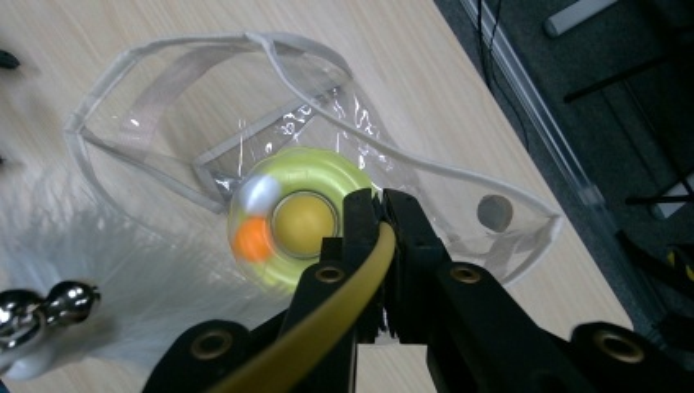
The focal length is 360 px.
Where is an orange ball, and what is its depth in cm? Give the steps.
Position in the image: (251, 248)
Edge pixels: (252, 218), (252, 261)
Span in pixels = 261 - 218 = 43 px
True span ≈ 1.9 cm
Distance = focal length * true span / span in pixels = 360 * 1.9 / 43 = 15.9 cm
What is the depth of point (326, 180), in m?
0.163
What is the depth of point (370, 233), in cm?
8.8
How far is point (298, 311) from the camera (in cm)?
6.3
